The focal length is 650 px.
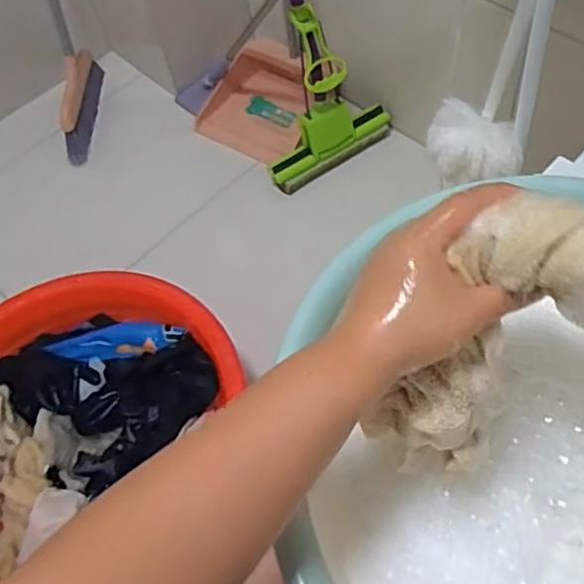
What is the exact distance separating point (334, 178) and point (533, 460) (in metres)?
0.921

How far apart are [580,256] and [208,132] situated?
1.149 meters

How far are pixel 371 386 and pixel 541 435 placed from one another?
0.608 ft

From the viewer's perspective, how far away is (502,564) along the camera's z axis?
439 millimetres

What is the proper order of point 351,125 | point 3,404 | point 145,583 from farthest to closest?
point 351,125, point 3,404, point 145,583

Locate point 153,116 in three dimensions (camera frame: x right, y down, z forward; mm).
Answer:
(-322, -415, 1482)

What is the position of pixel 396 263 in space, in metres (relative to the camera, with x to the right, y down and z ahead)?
(0.059, -0.018, 0.364)

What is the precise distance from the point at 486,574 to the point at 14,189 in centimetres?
126.3

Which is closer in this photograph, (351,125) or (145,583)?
(145,583)

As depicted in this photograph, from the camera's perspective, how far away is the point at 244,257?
51.87 inches

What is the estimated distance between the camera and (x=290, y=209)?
131.8 cm

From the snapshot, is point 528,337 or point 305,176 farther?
point 305,176

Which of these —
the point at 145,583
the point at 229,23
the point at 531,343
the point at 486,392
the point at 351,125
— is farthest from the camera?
the point at 229,23

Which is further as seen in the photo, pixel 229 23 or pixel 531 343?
pixel 229 23

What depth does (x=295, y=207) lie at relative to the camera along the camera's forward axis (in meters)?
1.319

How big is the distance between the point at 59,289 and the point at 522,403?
0.757 meters

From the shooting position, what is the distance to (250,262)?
132.4 centimetres

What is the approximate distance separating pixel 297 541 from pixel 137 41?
1.244 m

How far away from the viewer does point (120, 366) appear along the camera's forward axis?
96.3 centimetres

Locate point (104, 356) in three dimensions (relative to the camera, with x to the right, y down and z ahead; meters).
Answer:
(-0.267, 0.084, 0.976)

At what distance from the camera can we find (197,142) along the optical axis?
155.7 centimetres

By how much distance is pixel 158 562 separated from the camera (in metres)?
0.304

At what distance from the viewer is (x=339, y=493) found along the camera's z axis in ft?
1.562
